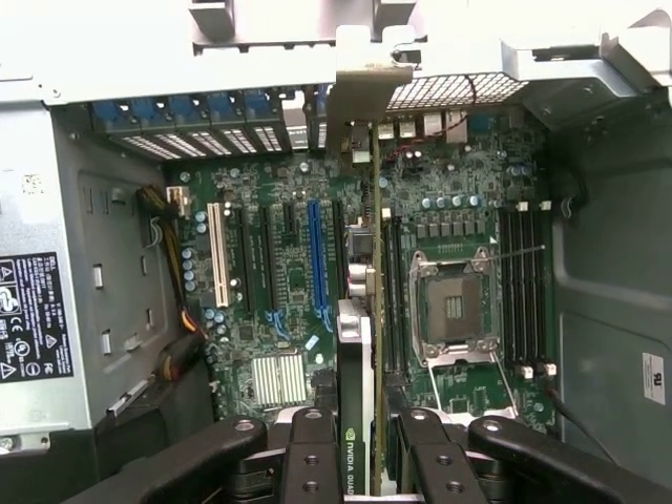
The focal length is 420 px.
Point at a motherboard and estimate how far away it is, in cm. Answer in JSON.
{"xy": [274, 226], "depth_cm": 35.1}
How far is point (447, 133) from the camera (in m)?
0.322
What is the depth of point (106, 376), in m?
0.231
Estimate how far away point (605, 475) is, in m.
0.081
